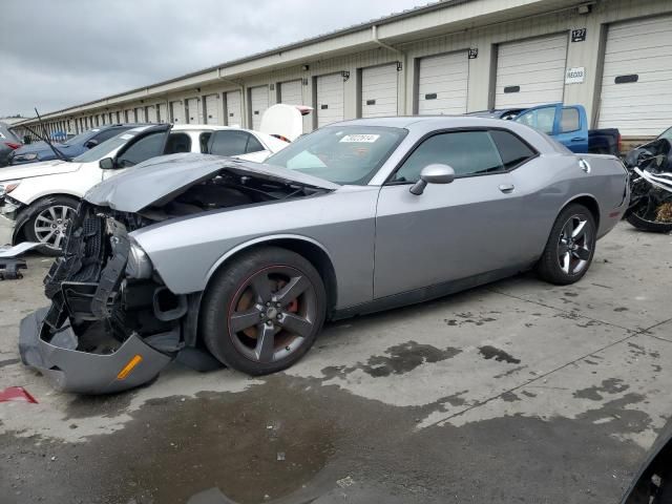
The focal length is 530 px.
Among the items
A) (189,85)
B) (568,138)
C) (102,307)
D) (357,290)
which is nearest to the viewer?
(102,307)

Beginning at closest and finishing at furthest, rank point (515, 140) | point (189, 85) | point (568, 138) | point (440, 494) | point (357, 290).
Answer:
point (440, 494) < point (357, 290) < point (515, 140) < point (568, 138) < point (189, 85)

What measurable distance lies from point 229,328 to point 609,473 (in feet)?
6.37

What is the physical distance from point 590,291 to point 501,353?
1772 mm

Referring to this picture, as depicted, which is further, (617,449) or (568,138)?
(568,138)

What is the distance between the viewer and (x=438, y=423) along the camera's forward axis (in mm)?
2621

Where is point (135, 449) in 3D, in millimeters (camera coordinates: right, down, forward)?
(-916, 906, 2418)

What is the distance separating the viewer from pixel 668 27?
10.2m

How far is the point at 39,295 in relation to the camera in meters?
4.72

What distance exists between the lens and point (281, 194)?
3318 millimetres

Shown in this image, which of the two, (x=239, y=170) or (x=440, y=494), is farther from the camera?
(x=239, y=170)

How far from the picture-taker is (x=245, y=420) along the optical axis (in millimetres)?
2656

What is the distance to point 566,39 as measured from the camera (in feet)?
38.9

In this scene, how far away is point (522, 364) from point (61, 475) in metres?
2.54

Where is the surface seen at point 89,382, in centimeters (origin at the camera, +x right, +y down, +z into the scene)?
(-126, 67, 271)

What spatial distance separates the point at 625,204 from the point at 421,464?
4102 mm

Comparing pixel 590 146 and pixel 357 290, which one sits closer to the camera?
pixel 357 290

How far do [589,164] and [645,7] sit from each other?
793cm

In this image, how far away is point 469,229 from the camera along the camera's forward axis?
12.6 ft

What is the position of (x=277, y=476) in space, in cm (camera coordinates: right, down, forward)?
(-25, 95, 224)

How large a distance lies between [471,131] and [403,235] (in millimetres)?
1231

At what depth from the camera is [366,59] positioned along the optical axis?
1712 cm

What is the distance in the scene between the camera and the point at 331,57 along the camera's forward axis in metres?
18.3
